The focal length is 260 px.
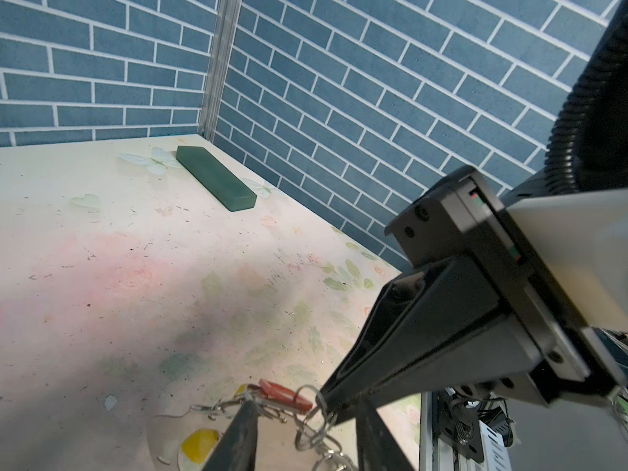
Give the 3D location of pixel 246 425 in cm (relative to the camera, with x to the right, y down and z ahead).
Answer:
(-2.0, 5.4, 7.5)

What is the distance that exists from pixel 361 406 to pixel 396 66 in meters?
0.630

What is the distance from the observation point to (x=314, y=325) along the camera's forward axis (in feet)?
1.271

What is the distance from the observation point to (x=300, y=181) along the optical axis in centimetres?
73.2

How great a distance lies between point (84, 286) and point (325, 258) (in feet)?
1.240

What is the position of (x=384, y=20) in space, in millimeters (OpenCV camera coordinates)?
(135, -386, 556)

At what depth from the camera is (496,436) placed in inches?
14.93

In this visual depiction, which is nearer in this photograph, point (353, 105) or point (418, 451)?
point (418, 451)

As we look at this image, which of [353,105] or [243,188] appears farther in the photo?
[353,105]

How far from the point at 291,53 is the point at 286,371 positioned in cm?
63.2

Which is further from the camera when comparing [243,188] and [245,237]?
[243,188]

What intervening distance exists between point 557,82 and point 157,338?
0.720 meters

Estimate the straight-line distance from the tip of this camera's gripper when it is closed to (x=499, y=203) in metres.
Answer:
0.102

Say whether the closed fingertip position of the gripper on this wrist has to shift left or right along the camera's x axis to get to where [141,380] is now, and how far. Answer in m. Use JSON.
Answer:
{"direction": "left", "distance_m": 0.162}

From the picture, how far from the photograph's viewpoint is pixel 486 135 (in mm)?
555

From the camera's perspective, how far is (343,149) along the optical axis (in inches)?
26.13

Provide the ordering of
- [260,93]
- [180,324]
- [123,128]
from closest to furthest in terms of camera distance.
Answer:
[180,324]
[123,128]
[260,93]

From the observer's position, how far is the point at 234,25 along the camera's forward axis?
0.659 m

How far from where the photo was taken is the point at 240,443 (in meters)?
0.068

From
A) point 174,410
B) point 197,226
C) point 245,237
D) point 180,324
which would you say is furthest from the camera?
point 245,237

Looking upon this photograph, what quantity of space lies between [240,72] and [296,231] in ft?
1.391

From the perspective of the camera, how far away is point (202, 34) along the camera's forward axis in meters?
0.628

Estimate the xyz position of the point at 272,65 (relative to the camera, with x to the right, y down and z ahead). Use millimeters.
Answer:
(-103, -375, 661)

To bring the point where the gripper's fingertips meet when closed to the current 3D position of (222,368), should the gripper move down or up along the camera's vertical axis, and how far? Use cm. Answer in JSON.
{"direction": "down", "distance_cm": 8.1}

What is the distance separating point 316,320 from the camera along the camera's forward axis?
397 mm

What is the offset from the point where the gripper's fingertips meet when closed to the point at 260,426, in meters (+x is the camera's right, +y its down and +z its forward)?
(-0.015, 0.008, 0.003)

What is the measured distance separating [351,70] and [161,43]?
0.393m
